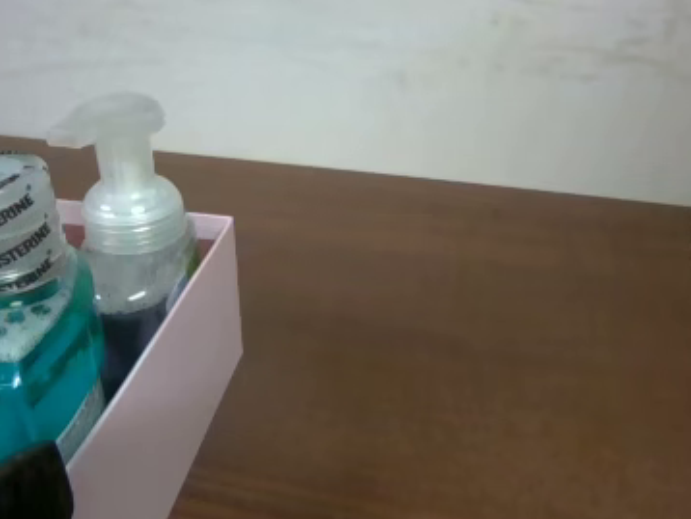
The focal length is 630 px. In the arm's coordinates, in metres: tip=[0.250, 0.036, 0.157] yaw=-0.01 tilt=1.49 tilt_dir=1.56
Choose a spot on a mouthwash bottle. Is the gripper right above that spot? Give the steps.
Mouthwash bottle: pixel (18, 334)
Spot straight below the gripper: below the image
Offset right in the image ≈ -0.096 m
Offset up in the image ≈ 0.072 m
Image right, in the arm's axes = (cos(yaw), sin(yaw)) = (cos(-0.01), sin(-0.01)) = (1.000, -0.010)
Image up, in the arm's axes = (-sin(yaw), cos(yaw)) = (0.010, 1.000)
Move = offset right · image right + offset up · image up = -0.096 · (1.000, -0.010) + 0.072 · (0.010, 1.000) = (-0.095, 0.073) m
Target = tip + move = (0.250, 0.036) + (-0.095, 0.073) = (0.155, 0.109) m
Length of the move = √((-0.095)² + 0.073²) = 0.120 m
Lined up (within 0.02 m)? 0.120 ≥ 0.02, so no
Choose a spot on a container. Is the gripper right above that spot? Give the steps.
Container: pixel (174, 404)
Spot straight below the gripper: below the image
Offset right in the image ≈ -0.078 m
Offset up in the image ≈ 0.137 m
Image right, in the arm's axes = (cos(yaw), sin(yaw)) = (cos(-0.01), sin(-0.01)) = (1.000, -0.010)
Image up, in the arm's axes = (-sin(yaw), cos(yaw)) = (0.010, 1.000)
Move = offset right · image right + offset up · image up = -0.078 · (1.000, -0.010) + 0.137 · (0.010, 1.000) = (-0.077, 0.138) m
Target = tip + move = (0.250, 0.036) + (-0.077, 0.138) = (0.173, 0.174) m
Length of the move = √((-0.077)² + 0.138²) = 0.158 m
Lined up (within 0.02 m)? 0.158 ≥ 0.02, so no
